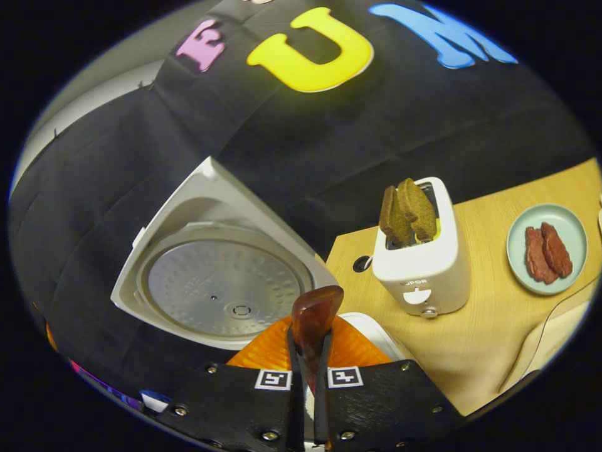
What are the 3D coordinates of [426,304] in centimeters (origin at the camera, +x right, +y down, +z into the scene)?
(18.2, 12.9, 23.1)

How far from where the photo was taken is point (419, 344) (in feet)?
0.78

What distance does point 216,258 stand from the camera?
16.0cm

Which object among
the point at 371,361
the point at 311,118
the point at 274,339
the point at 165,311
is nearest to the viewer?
the point at 371,361

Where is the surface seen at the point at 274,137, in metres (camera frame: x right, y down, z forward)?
(-0.080, -0.299, 0.542)

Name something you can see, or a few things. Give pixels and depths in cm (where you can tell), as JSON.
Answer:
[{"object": "open rice cooker lid", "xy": [217, 282], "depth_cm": 17.5}, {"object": "pale board", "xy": [552, 348]}, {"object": "wooden table", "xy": [468, 351]}, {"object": "white toaster", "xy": [424, 270], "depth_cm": 19.8}, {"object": "pale green plate", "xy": [577, 226]}]

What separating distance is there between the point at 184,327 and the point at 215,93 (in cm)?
71.7

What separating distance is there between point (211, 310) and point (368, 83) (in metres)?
0.56

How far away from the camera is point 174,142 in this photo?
59.0 cm

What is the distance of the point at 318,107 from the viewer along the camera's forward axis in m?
0.43

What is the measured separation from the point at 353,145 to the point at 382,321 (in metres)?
0.47

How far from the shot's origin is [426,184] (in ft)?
0.96

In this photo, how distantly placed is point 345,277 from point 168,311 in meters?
0.43

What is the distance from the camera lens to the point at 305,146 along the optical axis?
528 mm

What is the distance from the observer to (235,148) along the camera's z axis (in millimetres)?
579

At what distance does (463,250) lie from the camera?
219 mm

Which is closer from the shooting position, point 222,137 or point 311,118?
point 311,118

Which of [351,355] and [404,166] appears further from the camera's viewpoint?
[404,166]
